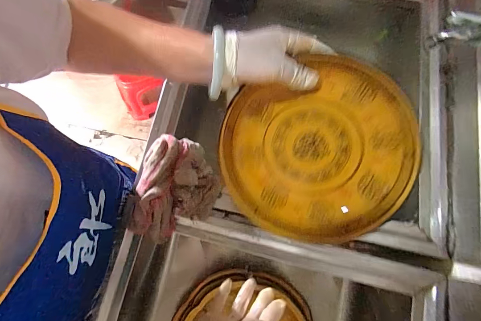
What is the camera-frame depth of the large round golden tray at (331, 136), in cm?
36.9
